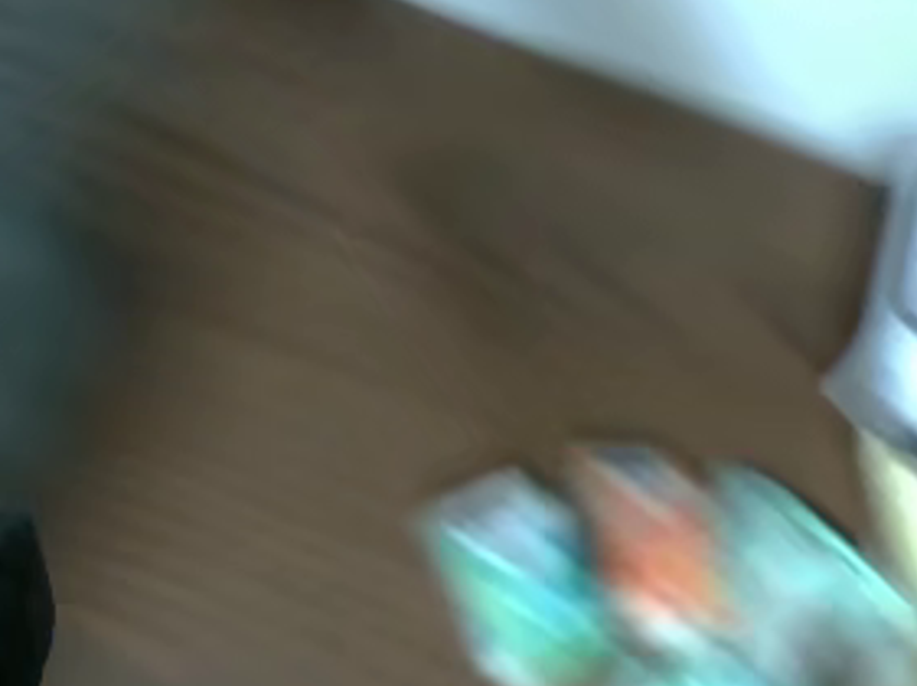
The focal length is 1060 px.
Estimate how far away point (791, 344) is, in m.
0.555
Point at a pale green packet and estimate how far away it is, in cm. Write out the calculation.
Position in the image: (497, 524)
Edges: (458, 614), (589, 563)
Apparent size = sqrt((589 - 458)^2 + (614 - 563)^2) = 141 px
True size ≈ 6.3 cm
Depth = focal length * true size / apparent size = 1060 * 6.3 / 141 = 47.4 cm
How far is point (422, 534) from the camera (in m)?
0.478
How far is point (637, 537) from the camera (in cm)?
49.6
